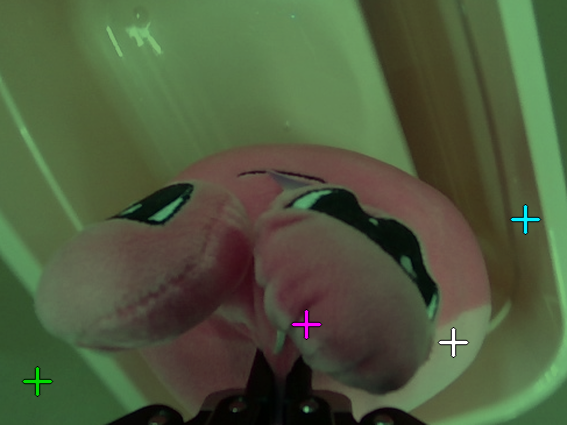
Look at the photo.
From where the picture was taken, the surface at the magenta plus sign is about 10.9 cm away.
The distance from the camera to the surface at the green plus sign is 42.8 cm.
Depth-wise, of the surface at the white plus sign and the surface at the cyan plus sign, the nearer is the surface at the white plus sign.
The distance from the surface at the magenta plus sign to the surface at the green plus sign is 41.3 cm.
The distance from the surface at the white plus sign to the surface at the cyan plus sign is 7.7 cm.
